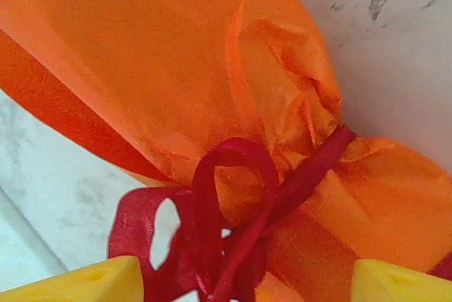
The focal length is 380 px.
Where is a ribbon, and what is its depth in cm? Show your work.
Location: (216, 267)
Edges: (131, 192), (265, 255)
Size in pixels = √((265 - 131)² + (255 - 192)²) = 148 px
Physical size ≈ 5.2 cm
Depth = focal length · physical size / size in pixels = 380 · 5.2 / 148 = 13.4 cm
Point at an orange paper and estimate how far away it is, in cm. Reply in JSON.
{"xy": [126, 15], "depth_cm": 11.4}
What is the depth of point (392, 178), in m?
0.12
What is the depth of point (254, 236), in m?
0.12
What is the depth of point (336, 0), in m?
0.14
